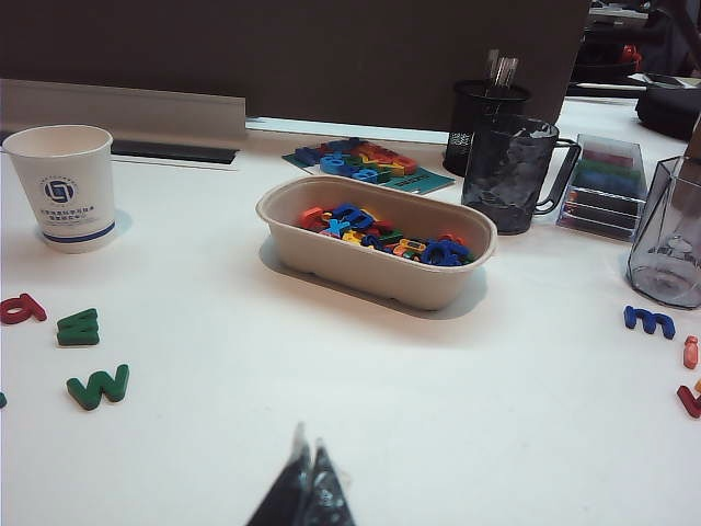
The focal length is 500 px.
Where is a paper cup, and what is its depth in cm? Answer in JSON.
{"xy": [61, 161], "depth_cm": 35.8}
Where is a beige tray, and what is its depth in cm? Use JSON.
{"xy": [420, 285], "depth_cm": 34.9}
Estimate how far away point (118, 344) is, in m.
0.319
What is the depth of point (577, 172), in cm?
52.9
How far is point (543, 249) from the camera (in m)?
0.468
